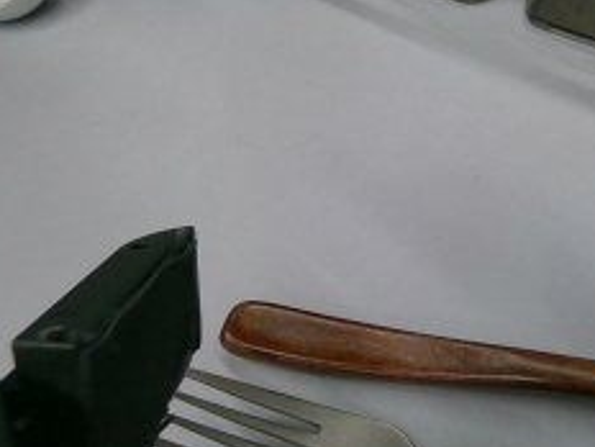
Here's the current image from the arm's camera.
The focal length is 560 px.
From the viewpoint of this shot, is the wooden spoon seen at (429, 358) under 20 cm away? Return a boolean.

True

So how far away from us is point (478, 150) in this picture?

About 17.8 cm.

Which one is farther, camera-wise: point (185, 65) or point (162, 181)?

Point (185, 65).

